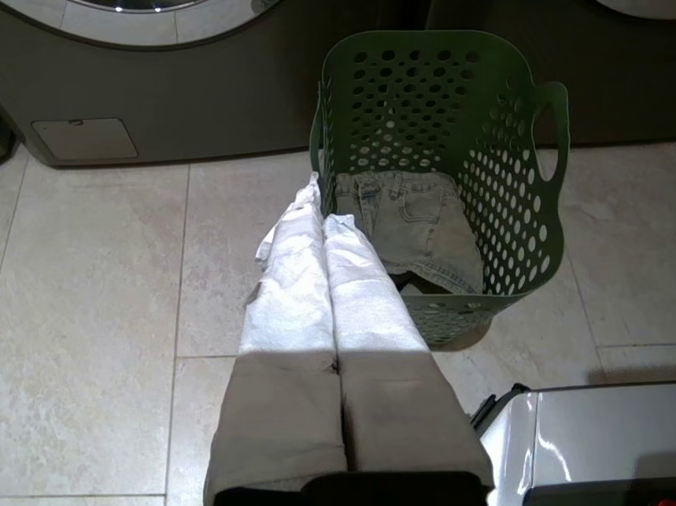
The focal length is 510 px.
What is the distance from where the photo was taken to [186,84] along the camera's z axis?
29.21 inches

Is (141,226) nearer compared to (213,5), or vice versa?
(213,5)

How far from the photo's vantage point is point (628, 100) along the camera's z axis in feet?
2.802

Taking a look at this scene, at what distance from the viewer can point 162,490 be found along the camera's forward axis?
67.9 cm

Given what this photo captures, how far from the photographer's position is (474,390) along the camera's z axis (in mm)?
769

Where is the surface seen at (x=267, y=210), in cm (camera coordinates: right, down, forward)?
(-12.7, -7.6, 88.1)

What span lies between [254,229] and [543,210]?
0.461 m

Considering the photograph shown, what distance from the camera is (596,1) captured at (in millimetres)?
684

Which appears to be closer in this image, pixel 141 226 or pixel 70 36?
pixel 70 36

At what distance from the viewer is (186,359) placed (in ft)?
2.490

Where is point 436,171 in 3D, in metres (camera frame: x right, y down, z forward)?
(0.163, -0.140, 0.895)

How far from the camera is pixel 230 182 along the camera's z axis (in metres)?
0.901

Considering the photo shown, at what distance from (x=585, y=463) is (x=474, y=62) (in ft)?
1.658

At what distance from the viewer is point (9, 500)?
65.8cm

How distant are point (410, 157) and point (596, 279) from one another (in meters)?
0.350

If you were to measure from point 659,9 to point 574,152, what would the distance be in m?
0.303

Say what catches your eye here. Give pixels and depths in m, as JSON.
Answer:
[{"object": "clothes", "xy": [422, 225], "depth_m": 0.788}, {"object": "basket", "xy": [508, 191], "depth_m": 0.687}]
